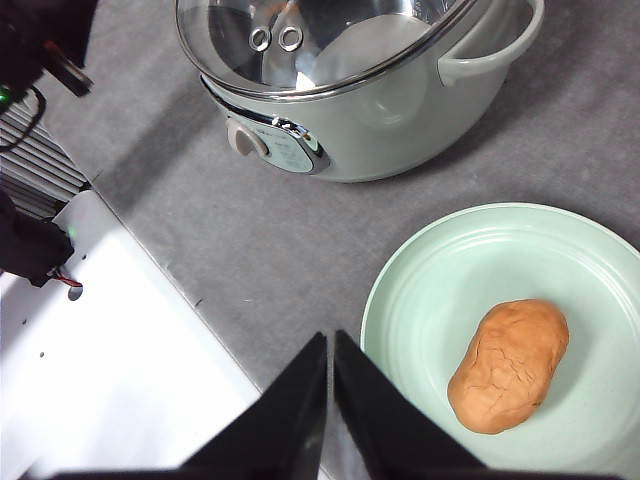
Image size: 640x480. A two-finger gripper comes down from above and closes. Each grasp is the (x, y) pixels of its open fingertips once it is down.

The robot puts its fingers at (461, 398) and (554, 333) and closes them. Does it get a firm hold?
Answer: No

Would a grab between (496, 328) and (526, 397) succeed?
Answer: No

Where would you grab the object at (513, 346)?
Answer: [[455, 337], [565, 398]]

